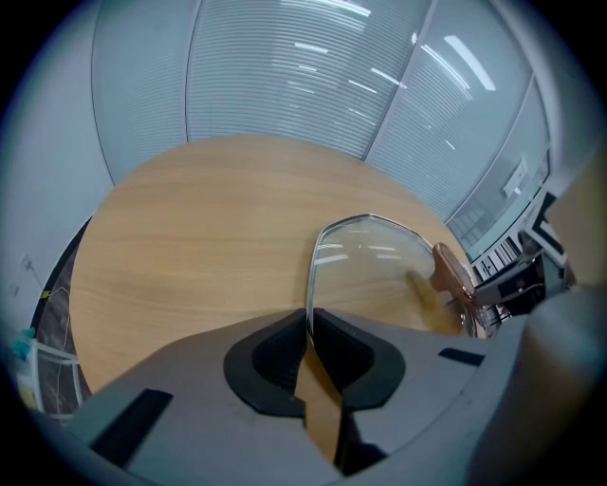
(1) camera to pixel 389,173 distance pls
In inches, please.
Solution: The depth is 29.8in.
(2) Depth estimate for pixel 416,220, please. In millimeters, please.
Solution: It's about 323mm away.
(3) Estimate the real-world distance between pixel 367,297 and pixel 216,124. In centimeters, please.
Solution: The distance is about 96.5cm.
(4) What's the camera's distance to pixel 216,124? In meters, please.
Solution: Approximately 0.556m.
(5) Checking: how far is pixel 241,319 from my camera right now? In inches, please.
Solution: 3.9in.
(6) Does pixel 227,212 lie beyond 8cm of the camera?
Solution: yes
